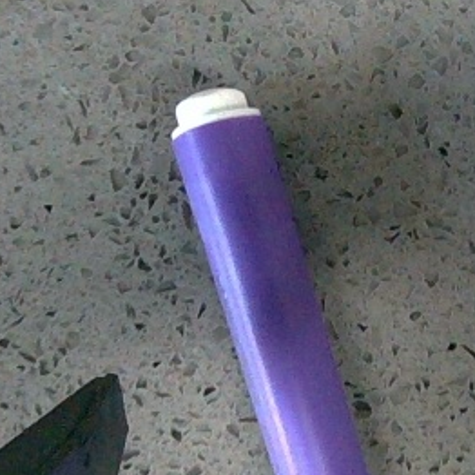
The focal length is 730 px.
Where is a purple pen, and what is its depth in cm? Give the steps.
Location: (223, 145)
Edge pixels: (253, 403), (340, 378)
Size in the image = sqrt((340 - 253)**2 + (403 - 378)**2) = 91 px
True size ~ 1.5 cm
Depth = focal length * true size / size in the image = 730 * 1.5 / 91 = 12.0 cm
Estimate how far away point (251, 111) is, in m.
0.116
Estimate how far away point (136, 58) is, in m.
0.125
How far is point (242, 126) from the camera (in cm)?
11.4
